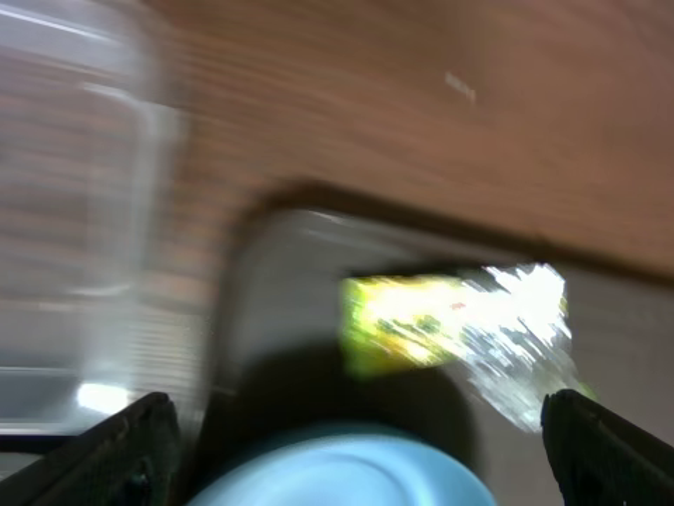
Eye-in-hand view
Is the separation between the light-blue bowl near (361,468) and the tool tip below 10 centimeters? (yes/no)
no

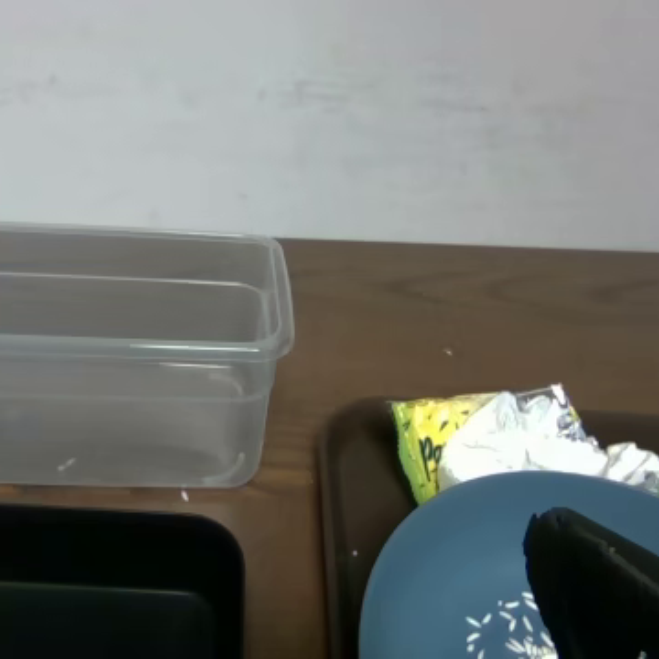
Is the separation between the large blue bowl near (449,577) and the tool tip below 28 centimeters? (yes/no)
yes

